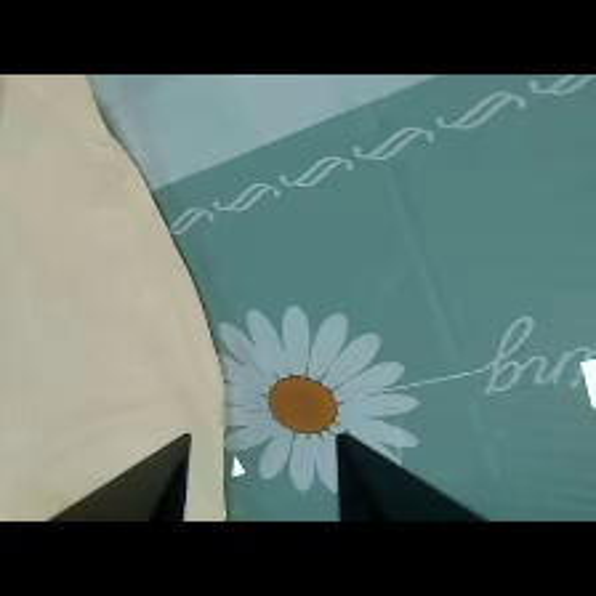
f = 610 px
### distance the surface at (488, 432) and the surface at (222, 477)
15.9 cm

### distance the surface at (376, 174) and the surface at (355, 466)
15.2 cm

### distance the surface at (272, 325) and the surface at (35, 448)
20.0 cm

### The surface at (376, 174): more than 20 cm from the lens or not? Reply YES or NO.
YES

### Camera distance of the surface at (355, 466)?
17.0 cm

